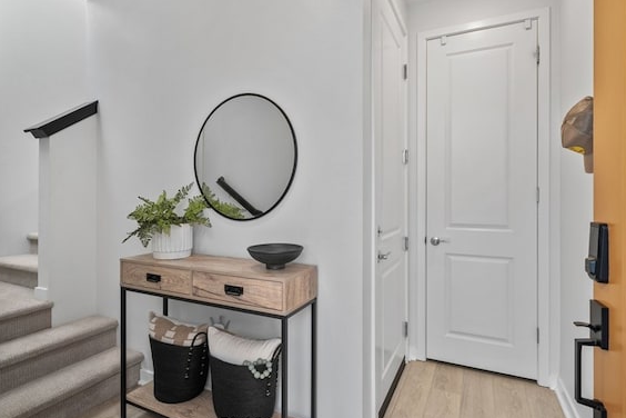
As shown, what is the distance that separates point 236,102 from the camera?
79.6 inches

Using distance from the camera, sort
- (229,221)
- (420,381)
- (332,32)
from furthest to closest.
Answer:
(420,381) > (229,221) > (332,32)

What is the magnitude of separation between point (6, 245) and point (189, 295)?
7.57 ft

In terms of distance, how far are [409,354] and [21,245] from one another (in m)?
3.35

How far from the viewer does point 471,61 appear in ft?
8.25

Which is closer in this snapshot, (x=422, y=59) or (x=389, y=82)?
(x=389, y=82)

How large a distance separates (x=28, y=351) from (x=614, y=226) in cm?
269

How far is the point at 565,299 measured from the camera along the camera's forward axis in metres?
2.11

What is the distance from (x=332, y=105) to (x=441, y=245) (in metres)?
1.46

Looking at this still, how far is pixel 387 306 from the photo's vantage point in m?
2.21

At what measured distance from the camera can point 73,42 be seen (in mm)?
3014

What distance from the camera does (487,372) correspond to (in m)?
2.52

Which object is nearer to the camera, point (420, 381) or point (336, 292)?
point (336, 292)

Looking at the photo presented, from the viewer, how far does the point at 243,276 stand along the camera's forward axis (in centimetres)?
162

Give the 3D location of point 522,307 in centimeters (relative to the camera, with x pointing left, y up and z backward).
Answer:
(-142, -66, -242)

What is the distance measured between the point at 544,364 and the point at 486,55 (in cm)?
212

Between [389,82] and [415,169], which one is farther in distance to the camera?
[415,169]

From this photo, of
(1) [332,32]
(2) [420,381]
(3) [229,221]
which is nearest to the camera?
(1) [332,32]

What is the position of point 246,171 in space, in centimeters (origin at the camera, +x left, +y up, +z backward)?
(37, 21, -200)

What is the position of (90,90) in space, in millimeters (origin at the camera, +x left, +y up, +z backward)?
(1682, 896, -2649)

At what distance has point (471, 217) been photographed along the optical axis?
255cm

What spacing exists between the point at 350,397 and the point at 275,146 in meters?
1.32

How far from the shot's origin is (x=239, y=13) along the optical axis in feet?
6.61
